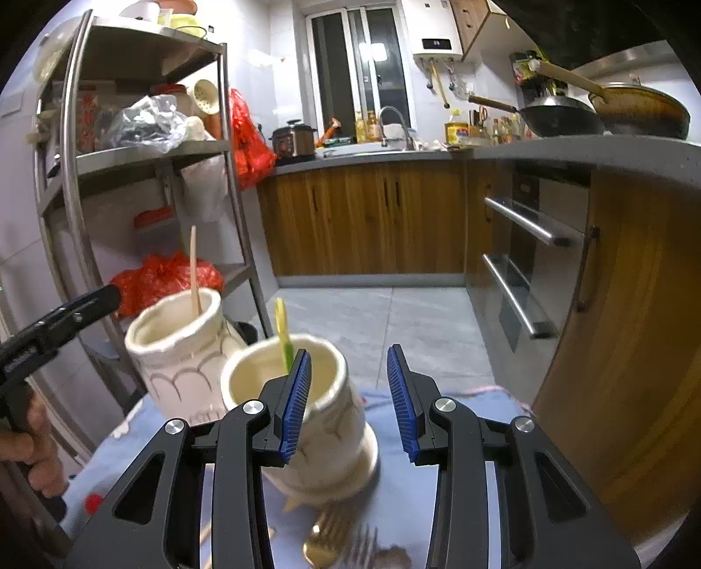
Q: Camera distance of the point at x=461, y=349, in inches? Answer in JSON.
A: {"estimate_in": 41.5}
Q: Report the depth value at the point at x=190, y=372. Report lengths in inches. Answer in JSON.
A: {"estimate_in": 5.6}
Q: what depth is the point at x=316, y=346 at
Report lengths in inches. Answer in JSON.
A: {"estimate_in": 6.9}
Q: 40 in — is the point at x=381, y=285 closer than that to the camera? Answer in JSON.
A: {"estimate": false}
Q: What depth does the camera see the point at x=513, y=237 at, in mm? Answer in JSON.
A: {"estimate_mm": 675}
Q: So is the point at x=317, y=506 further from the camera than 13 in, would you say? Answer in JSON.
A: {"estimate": false}
